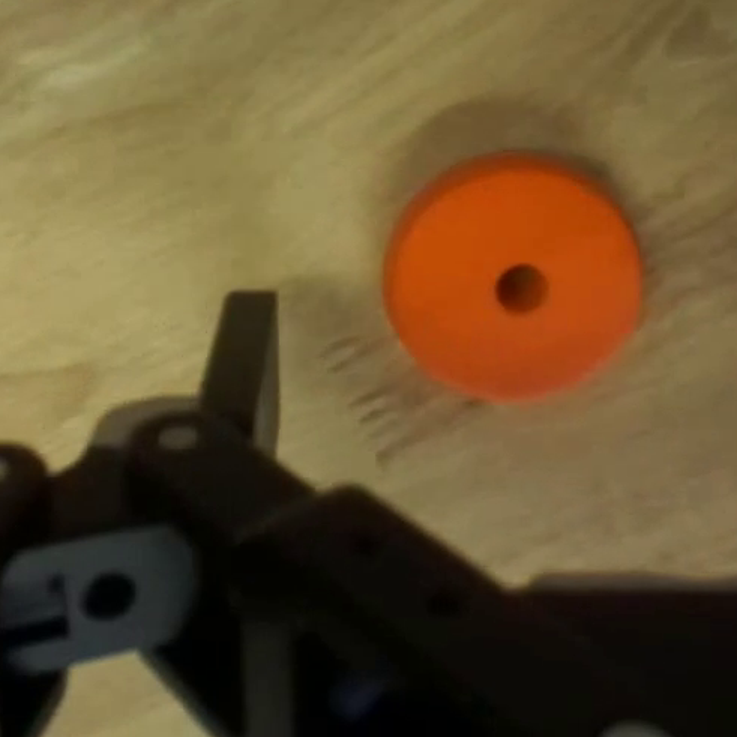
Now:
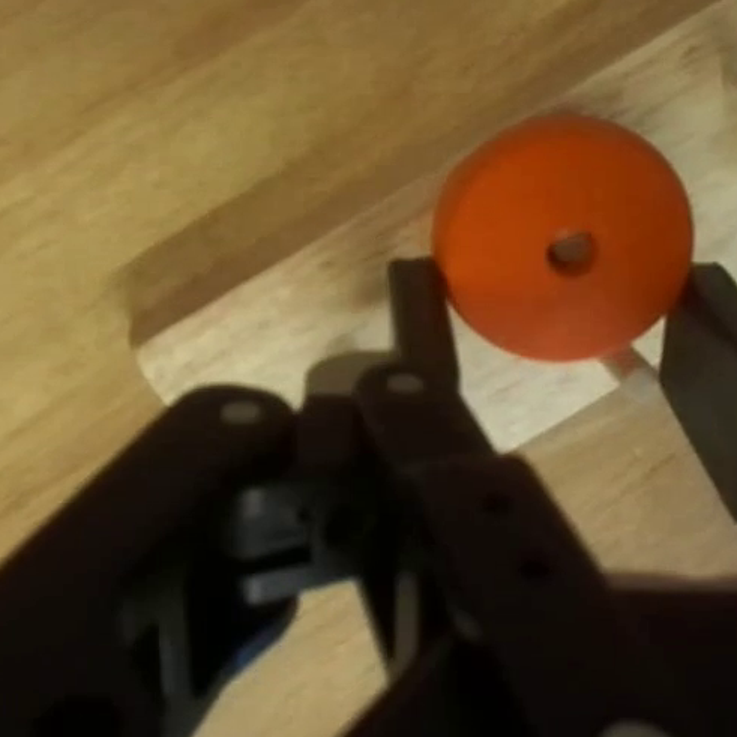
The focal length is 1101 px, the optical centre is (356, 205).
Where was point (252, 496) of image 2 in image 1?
on the gripper
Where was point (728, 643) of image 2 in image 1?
on the gripper
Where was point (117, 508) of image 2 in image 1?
on the gripper
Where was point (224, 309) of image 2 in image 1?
out of view
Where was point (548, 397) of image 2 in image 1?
out of view
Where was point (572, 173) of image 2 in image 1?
moved
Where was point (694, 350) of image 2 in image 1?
on the gripper
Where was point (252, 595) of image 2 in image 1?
on the gripper
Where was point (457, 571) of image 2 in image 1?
on the gripper
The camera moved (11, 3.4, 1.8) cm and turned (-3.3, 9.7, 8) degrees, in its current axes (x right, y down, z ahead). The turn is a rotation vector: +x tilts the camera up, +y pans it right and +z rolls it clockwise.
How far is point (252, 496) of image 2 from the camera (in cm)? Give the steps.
Same point in image 1: it moves with the camera, so can't triangulate
Depth by eye ≈ 11.1 cm
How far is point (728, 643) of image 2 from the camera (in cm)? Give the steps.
Same point in image 1: it moves with the camera, so can't triangulate
Depth by eye ≈ 8.9 cm
